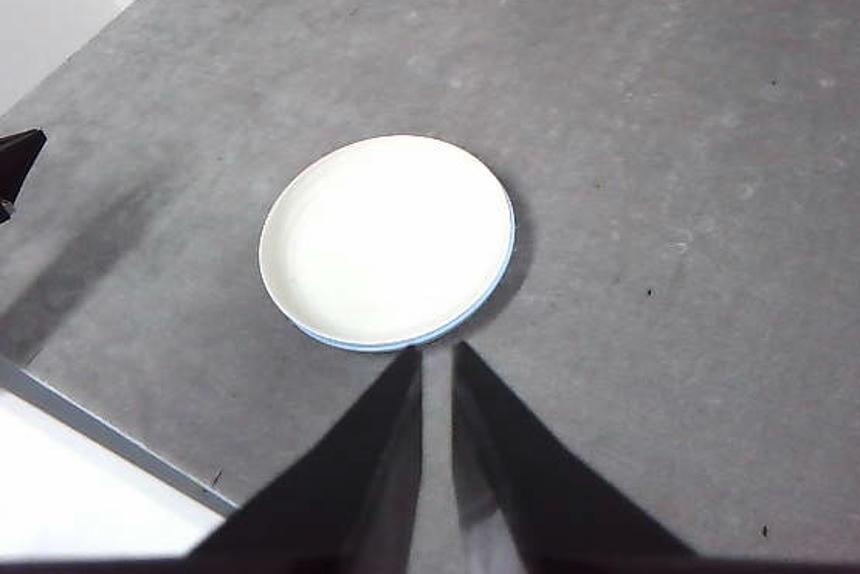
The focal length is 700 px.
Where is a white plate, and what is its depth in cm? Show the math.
Pixel: (388, 241)
Endpoints: (300, 328), (471, 157)
Apparent size = √((471 - 300)² + (328 - 157)²) = 242 px
Physical size ≈ 19.9 cm
Depth = focal length × physical size / apparent size = 700 × 19.9 / 242 = 57.6 cm
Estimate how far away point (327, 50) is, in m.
0.773
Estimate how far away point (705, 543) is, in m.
0.395
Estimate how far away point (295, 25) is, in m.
0.818
